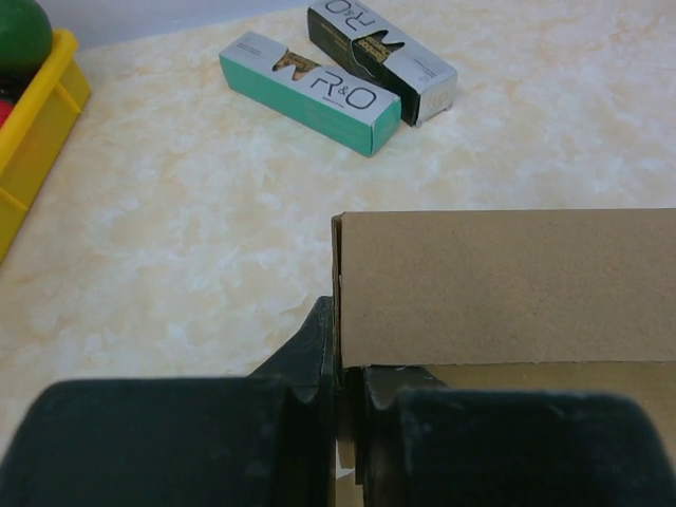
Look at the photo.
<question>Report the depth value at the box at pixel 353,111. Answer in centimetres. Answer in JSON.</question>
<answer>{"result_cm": 35.9}</answer>
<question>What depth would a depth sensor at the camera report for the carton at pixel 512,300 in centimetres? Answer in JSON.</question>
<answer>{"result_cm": 9.4}</answer>
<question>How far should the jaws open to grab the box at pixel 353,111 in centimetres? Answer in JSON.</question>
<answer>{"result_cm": 5.5}</answer>
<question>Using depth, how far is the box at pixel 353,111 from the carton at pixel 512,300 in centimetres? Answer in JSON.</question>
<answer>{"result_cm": 29.9}</answer>
